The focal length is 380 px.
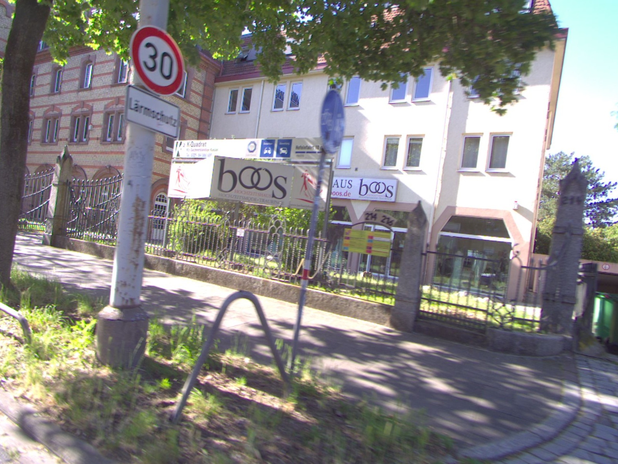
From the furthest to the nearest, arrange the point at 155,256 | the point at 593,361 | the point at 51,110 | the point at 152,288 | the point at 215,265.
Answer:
the point at 51,110
the point at 155,256
the point at 215,265
the point at 152,288
the point at 593,361

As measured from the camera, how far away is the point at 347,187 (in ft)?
62.0

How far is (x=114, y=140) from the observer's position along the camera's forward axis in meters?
21.1

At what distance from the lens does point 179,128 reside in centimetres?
385

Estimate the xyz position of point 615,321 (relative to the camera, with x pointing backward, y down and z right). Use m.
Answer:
(-6.30, 1.41, 5.02)

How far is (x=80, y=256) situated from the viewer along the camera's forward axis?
10616mm

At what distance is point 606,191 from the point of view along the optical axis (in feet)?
126

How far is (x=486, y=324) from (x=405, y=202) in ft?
39.8

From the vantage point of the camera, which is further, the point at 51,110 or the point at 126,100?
the point at 51,110

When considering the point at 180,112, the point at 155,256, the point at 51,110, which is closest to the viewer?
the point at 180,112

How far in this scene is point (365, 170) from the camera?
733 inches

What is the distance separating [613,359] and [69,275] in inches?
387

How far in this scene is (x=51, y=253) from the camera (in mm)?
10633

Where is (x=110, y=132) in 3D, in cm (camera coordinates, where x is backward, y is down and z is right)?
(-2177, -544, -1136)

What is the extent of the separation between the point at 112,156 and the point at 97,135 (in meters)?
2.10

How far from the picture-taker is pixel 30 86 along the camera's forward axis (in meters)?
5.41

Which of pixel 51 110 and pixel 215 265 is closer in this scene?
pixel 215 265

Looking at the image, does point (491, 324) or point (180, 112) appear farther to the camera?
point (491, 324)

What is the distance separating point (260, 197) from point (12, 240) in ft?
17.1

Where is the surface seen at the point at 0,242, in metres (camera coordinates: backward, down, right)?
(-5.09, 0.13, -4.18)

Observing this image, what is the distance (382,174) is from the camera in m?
18.2

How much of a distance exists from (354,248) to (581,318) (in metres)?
4.58

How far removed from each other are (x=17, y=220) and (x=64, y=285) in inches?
70.4
